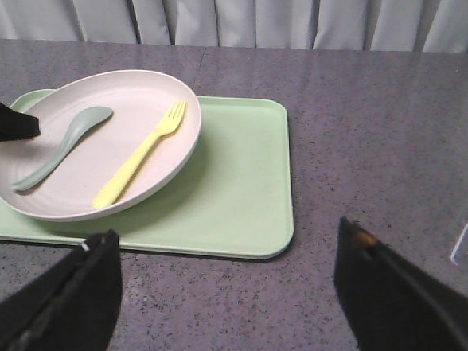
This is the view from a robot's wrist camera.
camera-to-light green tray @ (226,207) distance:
39.9 centimetres.
